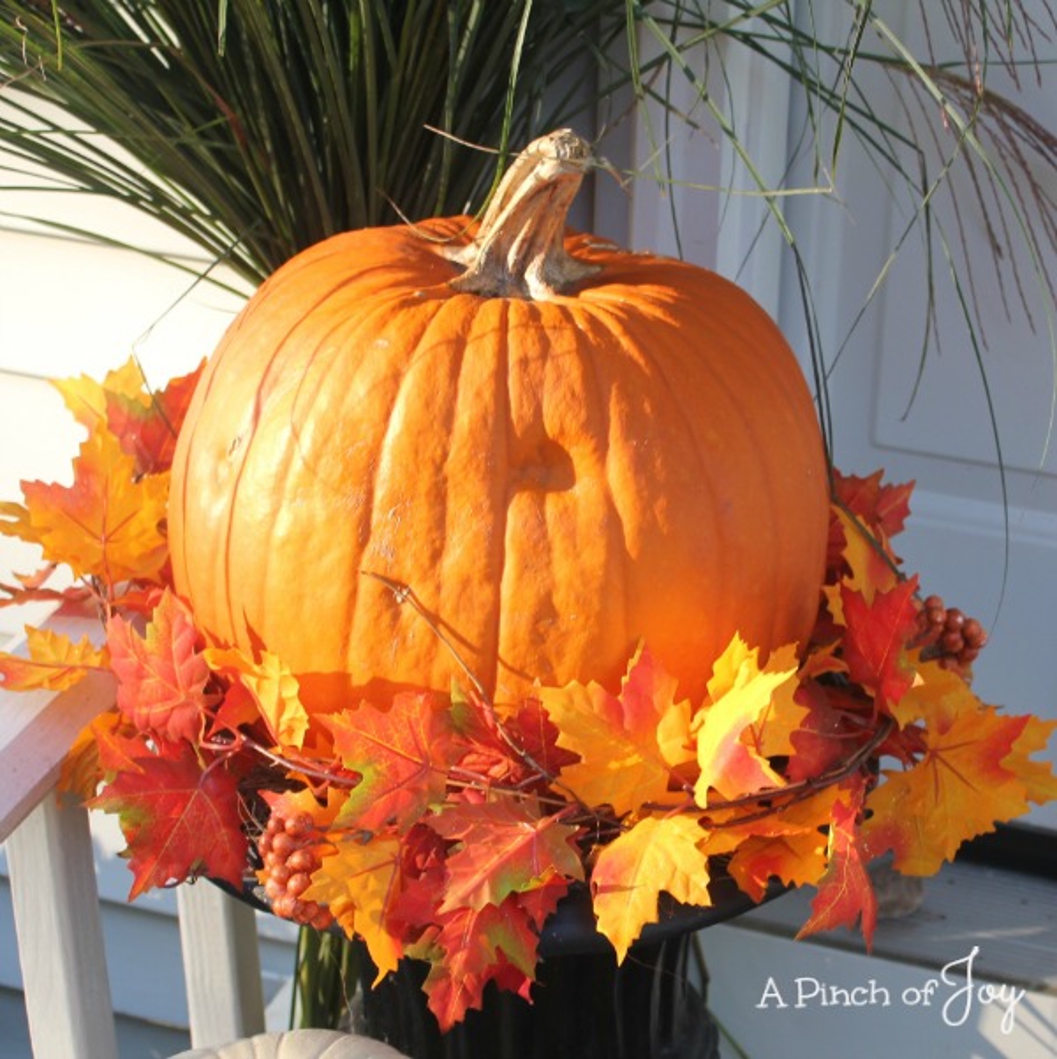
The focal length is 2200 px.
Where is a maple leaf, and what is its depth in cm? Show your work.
Pixel: (948, 792)
Opposite edges: (878, 855), (1019, 718)
Apparent span = sqrt((1019 - 878)^2 + (855 - 718)^2) = 197 px
Real span ≈ 9.3 cm
Depth = focal length * real span / apparent span = 2200 * 9.3 / 197 = 103.9 cm
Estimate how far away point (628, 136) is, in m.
1.383
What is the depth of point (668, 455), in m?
1.020
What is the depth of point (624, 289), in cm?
108.3
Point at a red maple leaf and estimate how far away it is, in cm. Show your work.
Pixel: (844, 874)
Opposite edges: (841, 925), (851, 781)
Apparent span = sqrt((851 - 841)^2 + (925 - 781)^2) = 144 px
Real span ≈ 6.4 cm
Depth = focal length * real span / apparent span = 2200 * 6.4 / 144 = 97.8 cm
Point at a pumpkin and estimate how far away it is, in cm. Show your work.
Pixel: (497, 459)
Opposite edges: (175, 469), (820, 448)
Apparent span = sqrt((820 - 175)^2 + (469 - 448)^2) = 645 px
Real span ≈ 30.2 cm
Depth = focal length * real span / apparent span = 2200 * 30.2 / 645 = 103.0 cm
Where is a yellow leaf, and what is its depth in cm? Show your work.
Pixel: (737, 725)
Opposite edges: (723, 797), (753, 649)
Apparent span = sqrt((753 - 723)^2 + (797 - 649)^2) = 151 px
Real span ≈ 6.6 cm
Depth = focal length * real span / apparent span = 2200 * 6.6 / 151 = 96.2 cm
